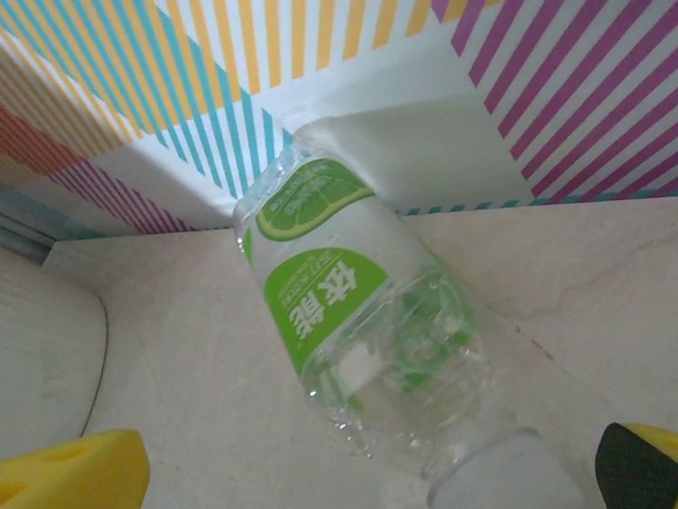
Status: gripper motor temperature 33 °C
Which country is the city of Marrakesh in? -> Morocco
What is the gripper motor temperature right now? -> The gripper motor temperature is 33 °C.
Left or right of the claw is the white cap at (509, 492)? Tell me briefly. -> Right, judging by the image.
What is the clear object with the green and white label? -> A plastic bottle
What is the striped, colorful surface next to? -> The base end of the bottle
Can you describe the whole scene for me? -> A clear plastic drink bottle with a green and white label lies on a pale, marble-like surface. Behind it is a white surface with yellow, blue, purple and orange stripes. Yellow gripper tips show at the lower corners, and a rounded pale object sits at the left edge.
